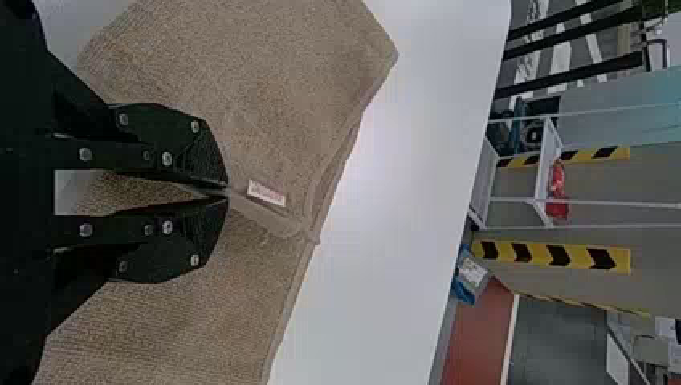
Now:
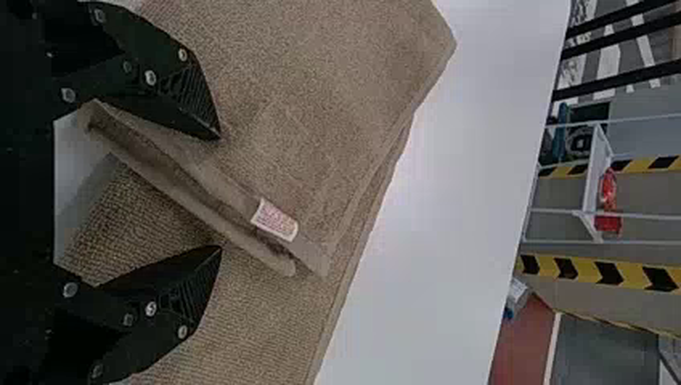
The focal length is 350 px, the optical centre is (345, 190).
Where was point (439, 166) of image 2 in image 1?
[386, 162]
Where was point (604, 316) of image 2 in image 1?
[556, 295]
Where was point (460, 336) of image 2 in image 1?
[408, 311]
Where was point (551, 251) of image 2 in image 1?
[508, 237]
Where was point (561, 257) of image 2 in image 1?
[517, 242]
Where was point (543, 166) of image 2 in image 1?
[501, 156]
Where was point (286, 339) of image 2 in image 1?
[249, 315]
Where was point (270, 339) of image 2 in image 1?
[234, 316]
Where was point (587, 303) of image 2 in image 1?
[541, 284]
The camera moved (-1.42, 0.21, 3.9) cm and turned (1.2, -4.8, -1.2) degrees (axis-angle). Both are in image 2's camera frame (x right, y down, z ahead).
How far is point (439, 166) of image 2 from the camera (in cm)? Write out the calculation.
Match in image 1: (386, 162)
Lens distortion: small
Without the rotation = (386, 162) rotated by (-1.2, 4.8, 1.2) degrees = (417, 170)
Disparity in x = 417 − 439 = -22 px
Pixels from centre = 417 − 345 = 72 px
Depth = (focal length × move right − pixels from centre × move ahead) / disparity = (350 × (-1.42) − 72 × 3.9) / (-22) = (-497 − 280.8) / (-22) = -777.8 / (-22) = 35.4 cm
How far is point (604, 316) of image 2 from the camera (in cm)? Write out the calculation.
Match in image 1: (556, 295)
Lens distortion: small
Without the rotation = (556, 295) rotated by (-1.2, 4.8, 1.2) degrees = (597, 314)
Disparity in x = 597 − 604 = -7 px, too small to triangulate
Depth by eye ≈ 216.0 cm
